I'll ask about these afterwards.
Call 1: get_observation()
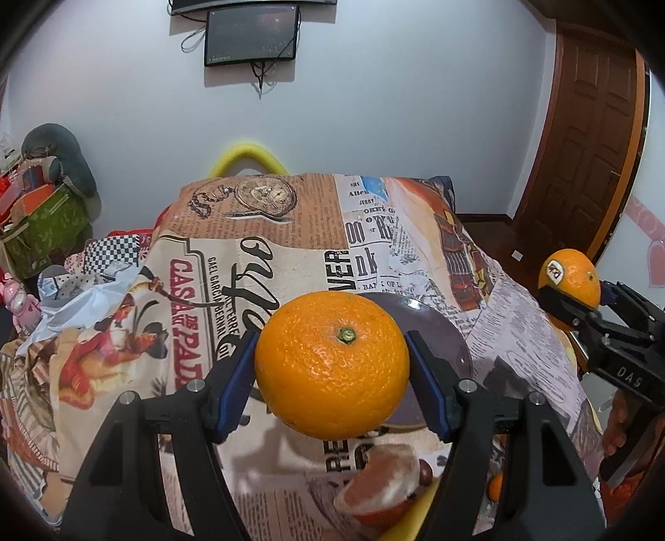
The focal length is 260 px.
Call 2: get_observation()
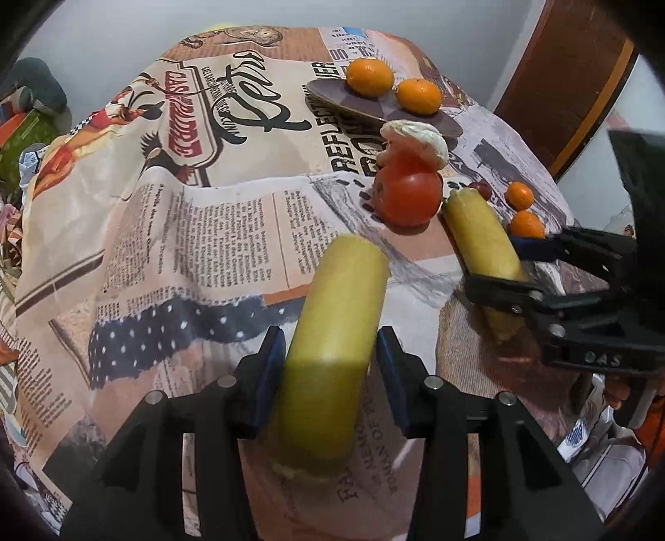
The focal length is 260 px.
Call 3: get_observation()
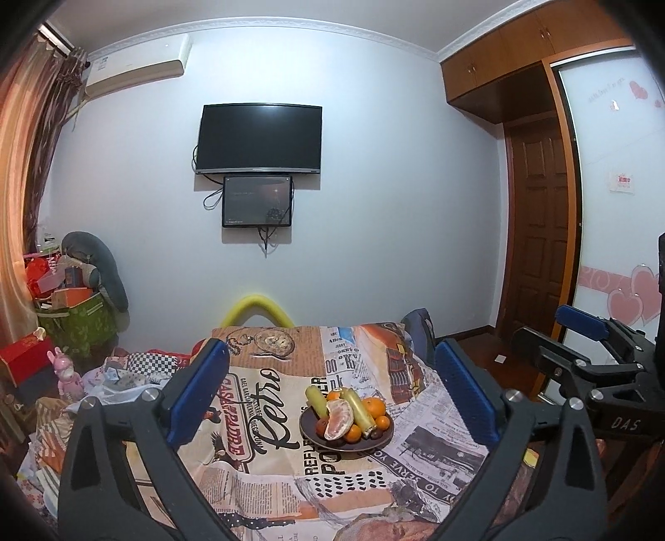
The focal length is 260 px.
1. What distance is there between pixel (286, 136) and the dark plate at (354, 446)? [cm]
About 145.4 centimeters.
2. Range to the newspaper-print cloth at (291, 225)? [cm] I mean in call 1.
About 45.2 centimeters.
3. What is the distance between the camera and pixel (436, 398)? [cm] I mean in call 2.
About 6.7 centimeters.
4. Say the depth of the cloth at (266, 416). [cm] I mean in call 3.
About 46.8 centimeters.
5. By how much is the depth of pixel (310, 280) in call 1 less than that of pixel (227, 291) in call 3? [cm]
105.7 centimeters.
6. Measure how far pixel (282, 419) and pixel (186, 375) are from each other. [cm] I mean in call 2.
About 4.9 centimeters.
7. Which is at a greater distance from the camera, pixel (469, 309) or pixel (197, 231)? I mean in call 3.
Pixel (469, 309).
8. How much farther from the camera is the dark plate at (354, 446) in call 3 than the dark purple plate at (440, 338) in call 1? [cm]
9.4 centimeters.
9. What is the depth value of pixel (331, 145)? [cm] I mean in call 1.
About 118.2 centimeters.
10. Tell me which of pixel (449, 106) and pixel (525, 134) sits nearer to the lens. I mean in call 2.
Pixel (449, 106).
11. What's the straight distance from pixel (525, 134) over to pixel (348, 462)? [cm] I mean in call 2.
About 231.9 centimeters.
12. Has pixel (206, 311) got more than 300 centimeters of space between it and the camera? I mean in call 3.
No.
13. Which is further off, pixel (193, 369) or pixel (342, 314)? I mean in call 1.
Pixel (193, 369).
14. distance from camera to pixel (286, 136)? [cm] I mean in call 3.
About 131.2 centimeters.
